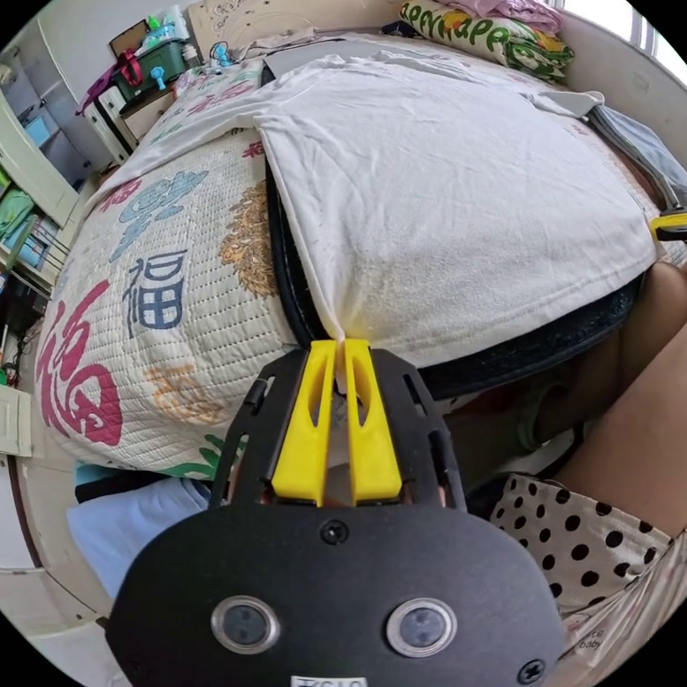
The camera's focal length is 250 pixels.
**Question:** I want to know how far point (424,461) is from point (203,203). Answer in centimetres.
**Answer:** 35.6

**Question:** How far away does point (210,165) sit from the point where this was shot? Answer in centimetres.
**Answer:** 30.5

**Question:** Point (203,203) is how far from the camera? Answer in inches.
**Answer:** 10.3

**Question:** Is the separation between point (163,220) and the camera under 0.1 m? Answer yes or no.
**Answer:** no

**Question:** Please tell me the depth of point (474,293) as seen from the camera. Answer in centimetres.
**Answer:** 17.9

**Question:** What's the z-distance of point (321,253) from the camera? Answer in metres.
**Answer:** 0.191

